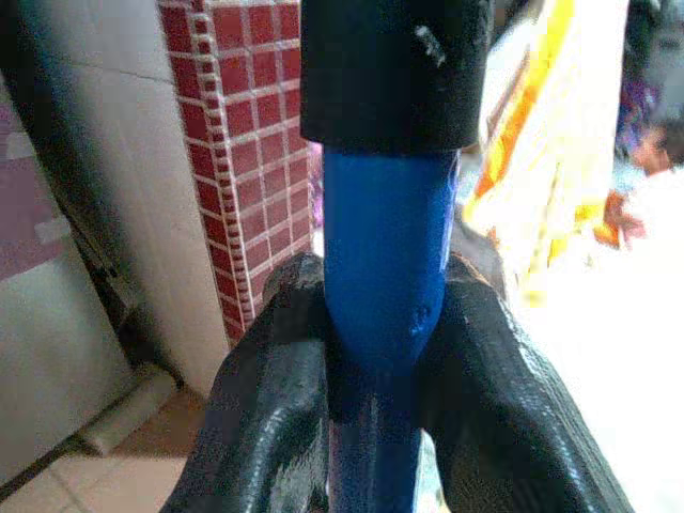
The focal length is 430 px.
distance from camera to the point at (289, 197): 25 inches
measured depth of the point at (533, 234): 42 inches
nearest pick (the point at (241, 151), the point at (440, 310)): the point at (440, 310)
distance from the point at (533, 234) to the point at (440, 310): 43 inches
